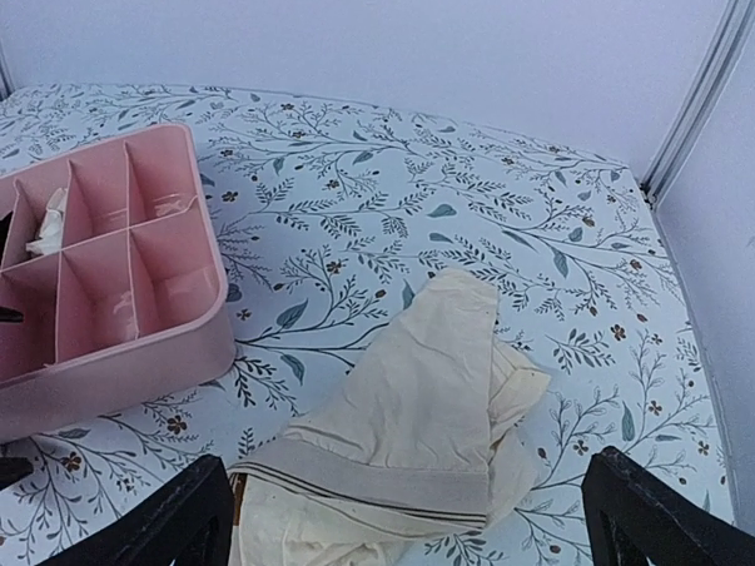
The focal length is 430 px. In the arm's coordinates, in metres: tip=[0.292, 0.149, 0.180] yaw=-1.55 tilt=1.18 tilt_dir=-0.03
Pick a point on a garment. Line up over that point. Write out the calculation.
Garment: pixel (413, 453)
Where the gripper would land: (376, 535)
Gap right in the picture ≈ 0.023 m
Gap up in the picture ≈ 0.054 m
Picture right, in the arm's axes = (cos(yaw), sin(yaw)) = (cos(-1.55), sin(-1.55)) = (0.021, -1.000)
Picture up, in the arm's axes = (-sin(yaw), cos(yaw)) = (1.000, 0.021)
Move = gap right × picture right + gap up × picture up = 0.023 × (0.021, -1.000) + 0.054 × (1.000, 0.021) = (0.054, -0.022) m
Target = tip + move = (0.292, 0.149) + (0.054, -0.022) = (0.346, 0.127) m
Distance to move = √(0.054² + (-0.022)²) = 0.058 m
Lined up to begin with (within 0.02 m)? 0.058 ≥ 0.02, so no
